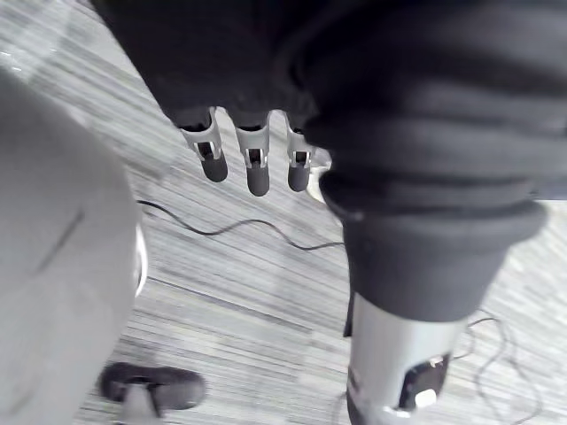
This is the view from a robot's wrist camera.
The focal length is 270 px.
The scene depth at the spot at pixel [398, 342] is 8 centimeters.
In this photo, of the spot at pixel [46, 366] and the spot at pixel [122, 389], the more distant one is the spot at pixel [122, 389].
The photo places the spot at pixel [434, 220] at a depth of 6 centimeters.
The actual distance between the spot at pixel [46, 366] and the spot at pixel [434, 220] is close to 22 centimeters.
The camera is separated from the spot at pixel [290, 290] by 67 centimeters.
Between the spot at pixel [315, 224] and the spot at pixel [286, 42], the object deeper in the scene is the spot at pixel [315, 224].
